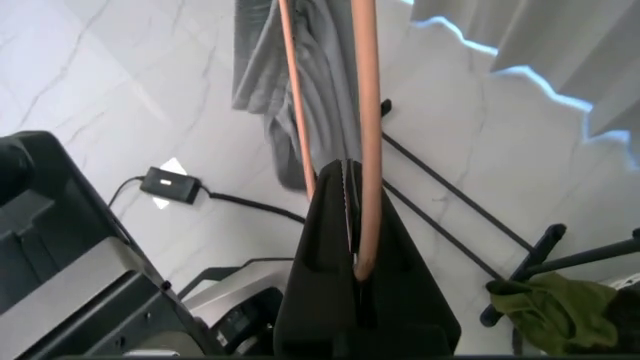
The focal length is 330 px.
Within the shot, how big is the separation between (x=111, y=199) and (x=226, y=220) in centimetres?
47.4

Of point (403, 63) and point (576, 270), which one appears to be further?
point (403, 63)

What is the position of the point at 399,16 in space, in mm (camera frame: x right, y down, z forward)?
(376, -738, 1455)

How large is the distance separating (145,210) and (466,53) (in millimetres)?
1429

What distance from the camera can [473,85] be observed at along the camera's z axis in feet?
4.185

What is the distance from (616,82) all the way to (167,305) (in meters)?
1.402

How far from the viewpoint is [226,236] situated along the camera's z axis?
1139 millimetres

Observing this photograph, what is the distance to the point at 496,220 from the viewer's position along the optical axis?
105.3 cm

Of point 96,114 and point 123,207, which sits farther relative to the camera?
point 96,114

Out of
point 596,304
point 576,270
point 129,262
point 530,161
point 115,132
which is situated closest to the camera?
point 129,262

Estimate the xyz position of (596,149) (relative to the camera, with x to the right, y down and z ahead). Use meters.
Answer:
(0.990, -0.105, 1.123)

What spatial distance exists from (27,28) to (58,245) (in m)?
1.936

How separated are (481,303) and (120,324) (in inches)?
38.18

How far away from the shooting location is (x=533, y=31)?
1113 millimetres

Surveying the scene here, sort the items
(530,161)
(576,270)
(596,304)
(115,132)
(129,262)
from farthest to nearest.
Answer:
1. (115,132)
2. (530,161)
3. (576,270)
4. (596,304)
5. (129,262)

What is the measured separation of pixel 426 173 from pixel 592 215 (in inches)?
21.28

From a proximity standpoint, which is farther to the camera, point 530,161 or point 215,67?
point 215,67

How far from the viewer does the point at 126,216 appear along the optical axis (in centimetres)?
120.1

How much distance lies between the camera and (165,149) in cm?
129.9

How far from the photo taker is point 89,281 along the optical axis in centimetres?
33.9

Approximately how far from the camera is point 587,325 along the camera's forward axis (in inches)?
20.37

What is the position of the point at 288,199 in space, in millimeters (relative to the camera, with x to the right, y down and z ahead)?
(-101, 73, 1166)

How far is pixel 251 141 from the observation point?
1279mm
